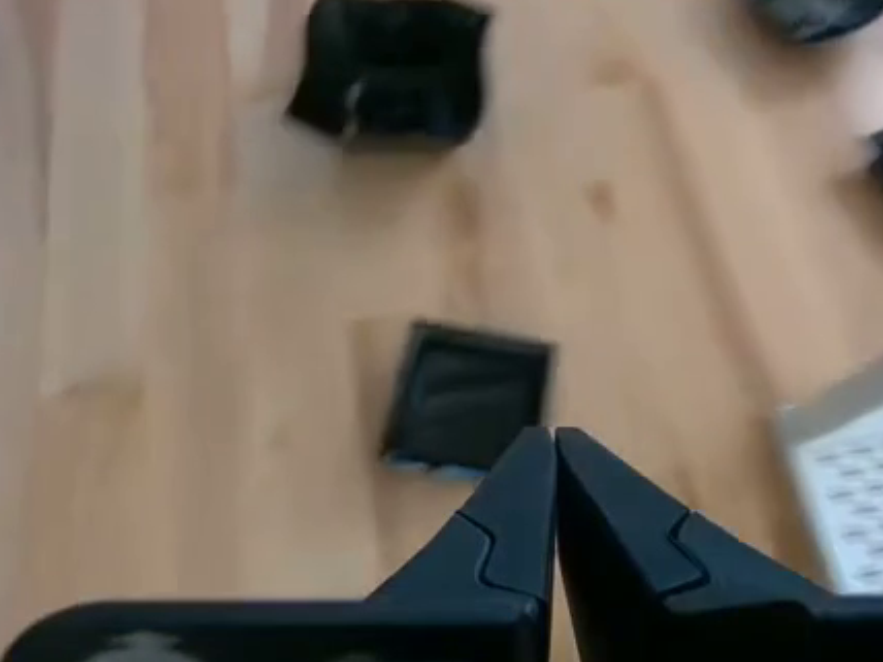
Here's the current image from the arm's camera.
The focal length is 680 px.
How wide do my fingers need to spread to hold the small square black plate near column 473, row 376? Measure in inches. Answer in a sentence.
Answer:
The small square black plate near column 473, row 376 is approximately 2.4 in in width.
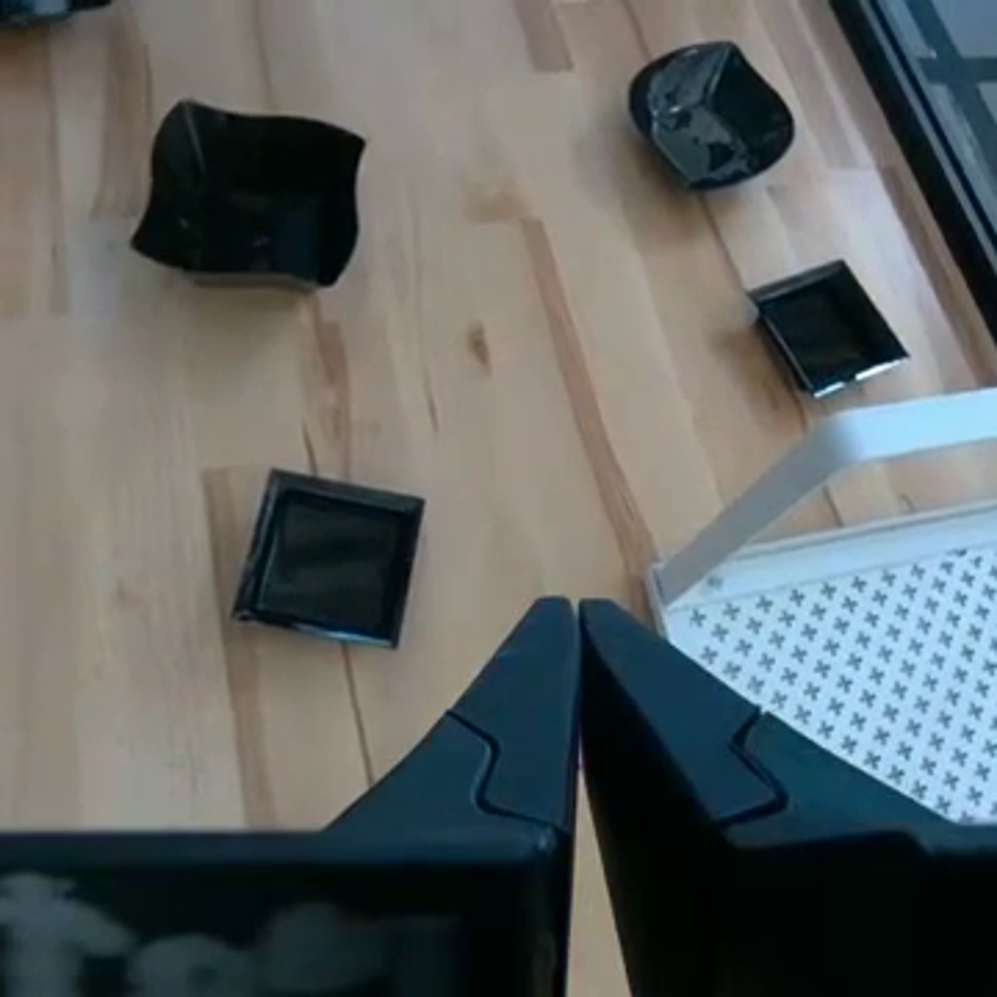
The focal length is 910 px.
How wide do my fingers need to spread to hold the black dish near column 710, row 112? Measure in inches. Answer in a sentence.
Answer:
The black dish near column 710, row 112 is approximately 3.2 in in width.
